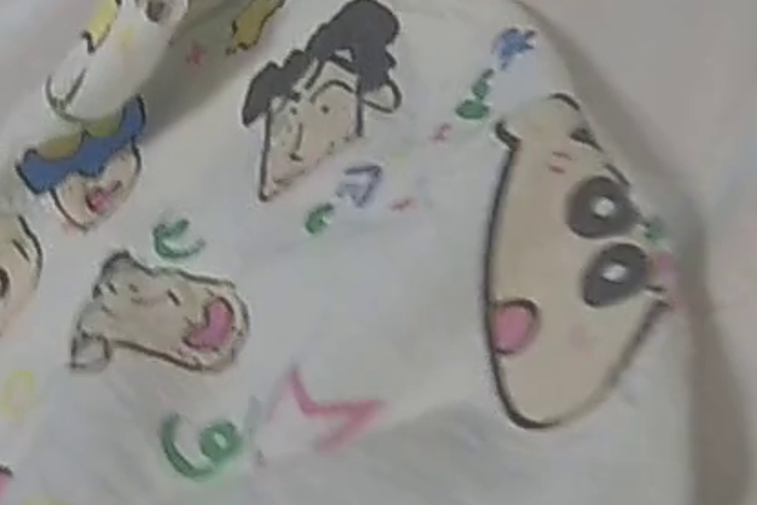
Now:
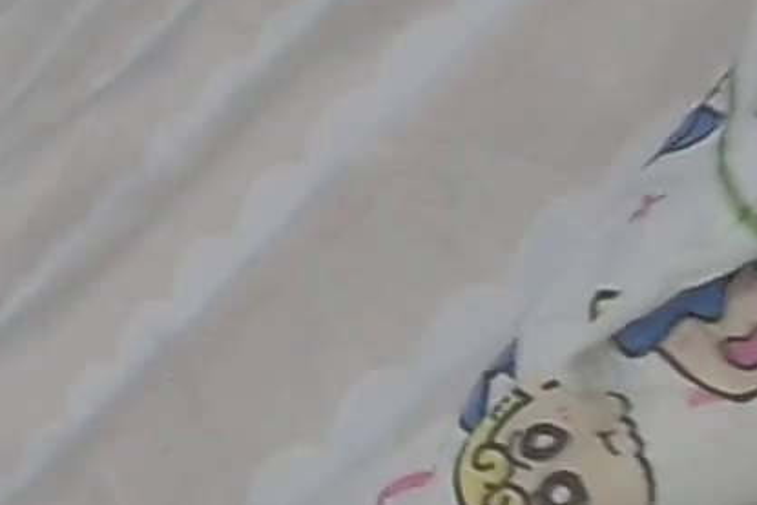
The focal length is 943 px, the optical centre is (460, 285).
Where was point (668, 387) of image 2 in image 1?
[53, 216]
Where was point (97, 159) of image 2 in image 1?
out of view
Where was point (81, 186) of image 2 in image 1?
out of view
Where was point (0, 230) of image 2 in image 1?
out of view
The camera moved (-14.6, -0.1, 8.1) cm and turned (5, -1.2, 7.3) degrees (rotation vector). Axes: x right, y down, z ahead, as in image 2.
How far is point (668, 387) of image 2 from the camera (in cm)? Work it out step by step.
Same point in image 1: (53, 216)
Lens distortion: too large to triangulate
Depth by eye ≈ 16.7 cm
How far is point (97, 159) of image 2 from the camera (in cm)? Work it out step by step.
Same point in image 1: out of view, so can't triangulate
Depth by eye ≈ 34.2 cm
